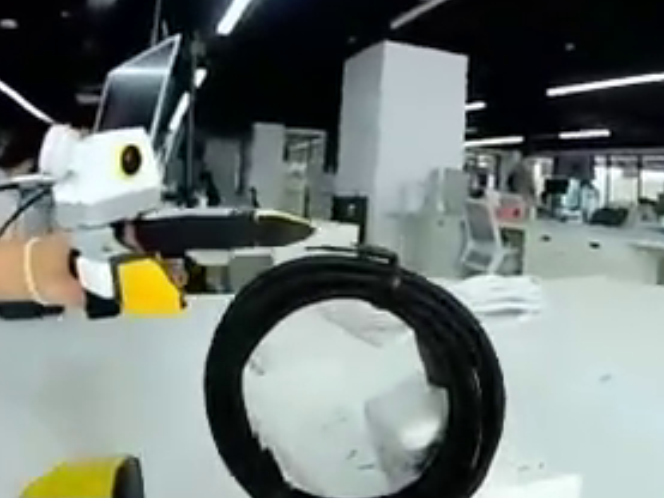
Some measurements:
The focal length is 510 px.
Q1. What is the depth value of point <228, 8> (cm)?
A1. 419.5

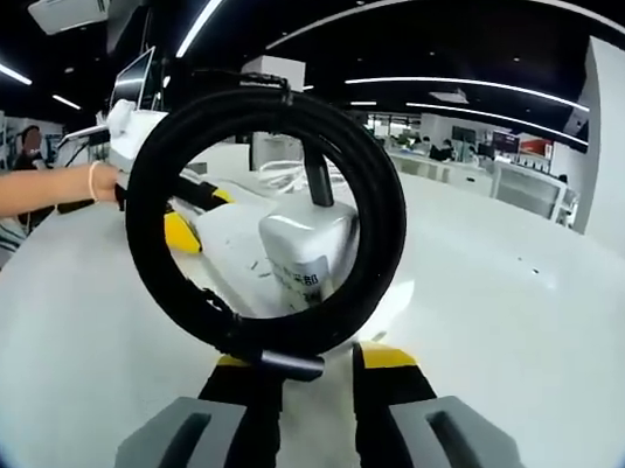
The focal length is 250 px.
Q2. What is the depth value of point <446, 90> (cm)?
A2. 380.5

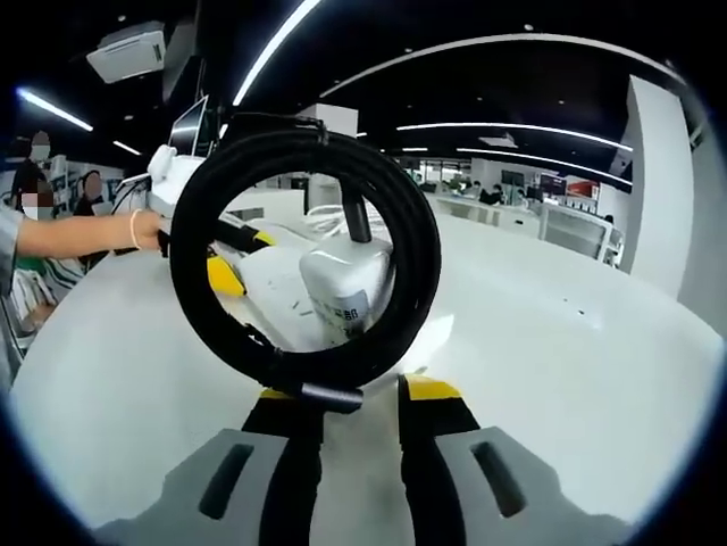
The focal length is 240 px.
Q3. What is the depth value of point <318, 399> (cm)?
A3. 7.1

